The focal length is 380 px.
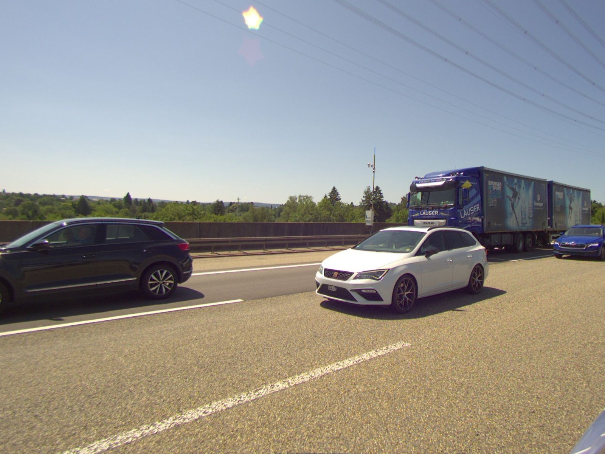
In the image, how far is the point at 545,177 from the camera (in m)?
20.6

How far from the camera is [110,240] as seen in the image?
8.12 m

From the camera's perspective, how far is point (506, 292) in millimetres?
7994

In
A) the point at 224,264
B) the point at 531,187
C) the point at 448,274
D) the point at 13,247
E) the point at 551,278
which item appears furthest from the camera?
the point at 531,187

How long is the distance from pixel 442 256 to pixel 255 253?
11.0 metres

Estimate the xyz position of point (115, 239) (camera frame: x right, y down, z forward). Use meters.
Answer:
(-4.00, 0.25, 8.22)

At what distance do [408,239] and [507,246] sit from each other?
13869mm

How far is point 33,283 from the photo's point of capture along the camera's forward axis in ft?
20.0

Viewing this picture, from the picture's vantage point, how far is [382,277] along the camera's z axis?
5943 millimetres

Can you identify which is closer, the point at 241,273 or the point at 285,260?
the point at 241,273

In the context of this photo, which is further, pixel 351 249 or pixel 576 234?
pixel 576 234

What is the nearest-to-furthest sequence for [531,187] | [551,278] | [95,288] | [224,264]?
[95,288] < [551,278] < [224,264] < [531,187]

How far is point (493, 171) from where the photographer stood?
16915mm

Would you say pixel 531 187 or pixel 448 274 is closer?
pixel 448 274

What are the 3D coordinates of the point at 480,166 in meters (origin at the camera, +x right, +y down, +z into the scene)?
(7.97, -2.60, 16.46)

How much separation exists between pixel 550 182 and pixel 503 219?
7.61 meters

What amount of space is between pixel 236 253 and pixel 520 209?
46.7 ft

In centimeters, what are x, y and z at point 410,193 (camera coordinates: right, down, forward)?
(501, -147, 1721)

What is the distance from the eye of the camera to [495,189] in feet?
55.6

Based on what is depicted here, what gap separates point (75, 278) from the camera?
646 cm

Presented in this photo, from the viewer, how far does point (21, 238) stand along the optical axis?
6.51m

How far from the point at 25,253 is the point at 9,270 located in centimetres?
40

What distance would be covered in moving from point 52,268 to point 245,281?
14.0 ft
